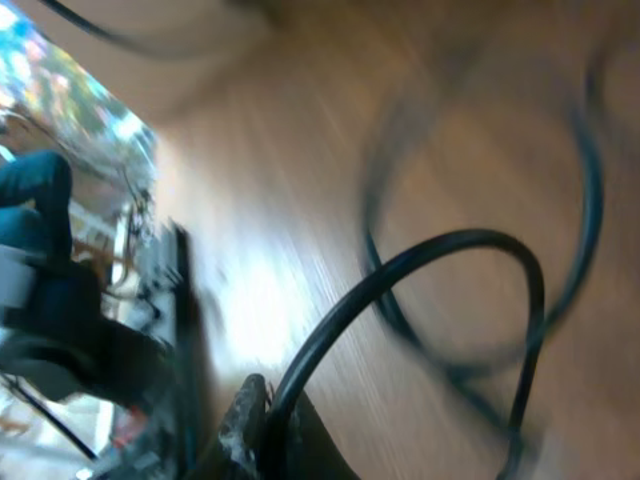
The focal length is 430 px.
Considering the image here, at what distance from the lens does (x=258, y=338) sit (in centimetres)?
37.1

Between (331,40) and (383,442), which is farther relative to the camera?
(331,40)

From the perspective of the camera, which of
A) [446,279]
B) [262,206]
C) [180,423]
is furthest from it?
[262,206]

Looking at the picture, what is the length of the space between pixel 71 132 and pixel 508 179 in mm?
2525

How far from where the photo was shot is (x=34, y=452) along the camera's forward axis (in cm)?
141.2

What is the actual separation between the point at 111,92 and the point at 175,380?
56.9 cm

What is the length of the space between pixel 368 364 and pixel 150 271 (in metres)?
0.28

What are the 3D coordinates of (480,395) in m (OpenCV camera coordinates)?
(0.092, 0.090, 0.260)

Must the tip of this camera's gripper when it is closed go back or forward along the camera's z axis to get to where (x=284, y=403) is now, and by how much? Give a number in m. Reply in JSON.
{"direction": "back", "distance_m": 0.017}

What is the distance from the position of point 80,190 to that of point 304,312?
253.3 cm

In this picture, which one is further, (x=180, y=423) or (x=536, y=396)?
(x=180, y=423)

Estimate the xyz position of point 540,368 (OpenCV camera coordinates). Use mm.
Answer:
(122, 71, 252)

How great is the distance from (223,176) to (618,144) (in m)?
0.40

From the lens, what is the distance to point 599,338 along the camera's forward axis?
246 mm

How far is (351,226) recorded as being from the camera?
383 mm

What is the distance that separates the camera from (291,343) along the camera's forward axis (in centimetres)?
34.9

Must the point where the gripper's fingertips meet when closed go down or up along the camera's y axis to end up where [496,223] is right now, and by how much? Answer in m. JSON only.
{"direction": "up", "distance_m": 0.046}

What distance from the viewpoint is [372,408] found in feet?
0.94

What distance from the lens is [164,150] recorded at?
0.69 m

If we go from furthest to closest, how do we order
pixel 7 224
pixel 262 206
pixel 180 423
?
pixel 7 224, pixel 262 206, pixel 180 423

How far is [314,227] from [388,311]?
0.396 feet

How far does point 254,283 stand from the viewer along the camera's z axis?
410 millimetres

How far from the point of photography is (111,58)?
2.228 feet

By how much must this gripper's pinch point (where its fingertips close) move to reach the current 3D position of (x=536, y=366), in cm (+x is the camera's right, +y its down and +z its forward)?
(13.0, 3.6, 15.9)

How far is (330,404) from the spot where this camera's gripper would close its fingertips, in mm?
225

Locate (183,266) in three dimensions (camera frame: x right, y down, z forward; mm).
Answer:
(-154, 29, 473)

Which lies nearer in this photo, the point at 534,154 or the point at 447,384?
the point at 447,384
